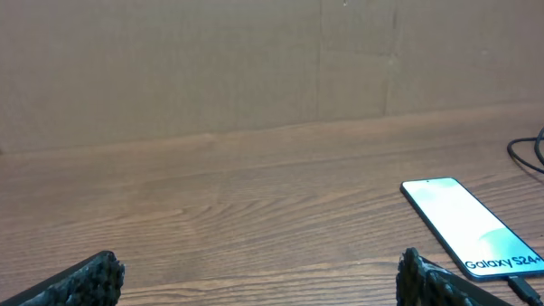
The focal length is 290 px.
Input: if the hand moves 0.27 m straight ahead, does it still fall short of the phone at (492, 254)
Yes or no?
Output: No.
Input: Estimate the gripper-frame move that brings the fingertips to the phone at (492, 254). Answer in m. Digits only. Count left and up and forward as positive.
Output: [-0.227, -0.135, 0.148]
